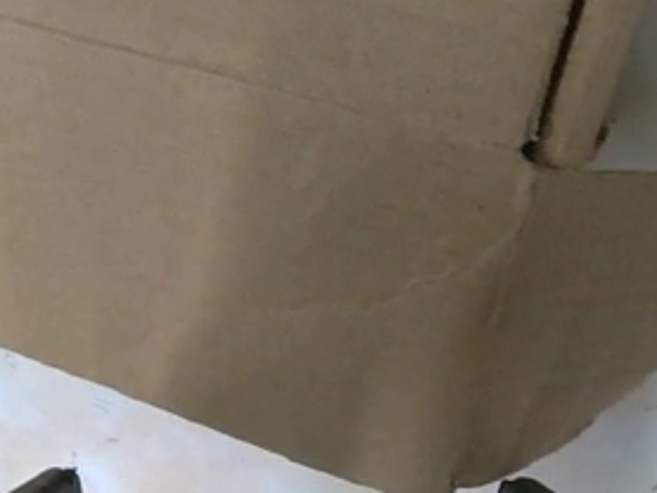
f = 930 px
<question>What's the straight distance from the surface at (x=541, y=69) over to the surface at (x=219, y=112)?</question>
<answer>around 1.6 inches</answer>
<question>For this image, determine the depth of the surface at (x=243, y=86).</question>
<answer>around 4.9 inches</answer>
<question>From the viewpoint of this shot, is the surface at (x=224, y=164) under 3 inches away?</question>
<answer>no</answer>
